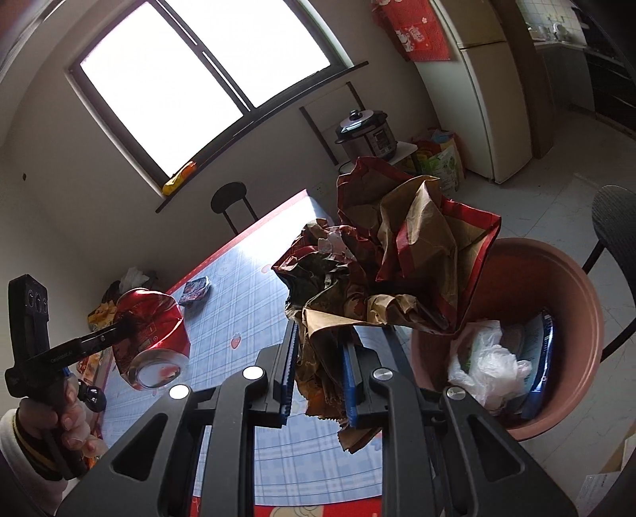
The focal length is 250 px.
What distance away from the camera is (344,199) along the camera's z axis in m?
0.151

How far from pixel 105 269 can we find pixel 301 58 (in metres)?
1.979

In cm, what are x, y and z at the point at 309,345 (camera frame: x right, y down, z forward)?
(-0.3, 3.8, 11.0)

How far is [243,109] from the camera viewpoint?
1229mm

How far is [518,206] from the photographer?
1.003 metres

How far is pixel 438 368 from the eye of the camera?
10.53 inches

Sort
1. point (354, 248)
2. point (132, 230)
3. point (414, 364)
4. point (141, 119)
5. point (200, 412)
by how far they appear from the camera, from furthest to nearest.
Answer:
point (132, 230) > point (141, 119) > point (414, 364) > point (354, 248) > point (200, 412)

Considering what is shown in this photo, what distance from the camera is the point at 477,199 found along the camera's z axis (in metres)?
1.208

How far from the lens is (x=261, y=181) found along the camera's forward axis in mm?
1390

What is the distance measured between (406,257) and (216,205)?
1.297 meters

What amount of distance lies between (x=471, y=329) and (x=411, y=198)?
264 millimetres

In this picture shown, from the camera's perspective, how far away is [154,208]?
4.075 ft

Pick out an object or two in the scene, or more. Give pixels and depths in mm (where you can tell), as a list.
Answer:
- crumpled brown-and-red paper bag (394, 259): 123 mm
- terracotta-coloured round bin (557, 286)

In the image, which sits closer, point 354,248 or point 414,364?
point 354,248

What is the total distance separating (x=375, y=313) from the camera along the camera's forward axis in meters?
0.113

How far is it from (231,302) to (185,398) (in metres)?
0.439

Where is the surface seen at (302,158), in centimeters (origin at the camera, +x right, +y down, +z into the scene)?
(-8.3, -64.4, 138.9)

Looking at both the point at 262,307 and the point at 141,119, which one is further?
the point at 141,119
